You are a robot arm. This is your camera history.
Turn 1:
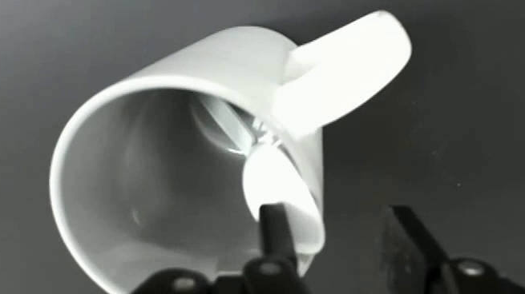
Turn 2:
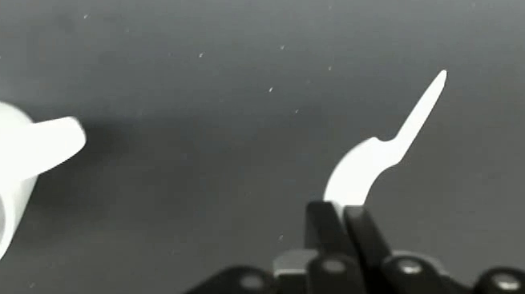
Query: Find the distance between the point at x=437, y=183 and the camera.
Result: 469 mm.
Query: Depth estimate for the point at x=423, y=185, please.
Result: 468 mm.
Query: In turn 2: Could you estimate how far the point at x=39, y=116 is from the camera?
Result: 405 mm.
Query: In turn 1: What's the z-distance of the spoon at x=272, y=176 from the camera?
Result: 174 mm.
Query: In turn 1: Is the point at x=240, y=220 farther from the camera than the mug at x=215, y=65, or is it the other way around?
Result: The point at x=240, y=220.
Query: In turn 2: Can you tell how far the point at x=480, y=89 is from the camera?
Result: 454 mm.
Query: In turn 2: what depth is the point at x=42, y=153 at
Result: 379 mm.
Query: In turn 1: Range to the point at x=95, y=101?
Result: 169 mm.
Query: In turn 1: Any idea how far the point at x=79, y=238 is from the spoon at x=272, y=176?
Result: 69 mm.
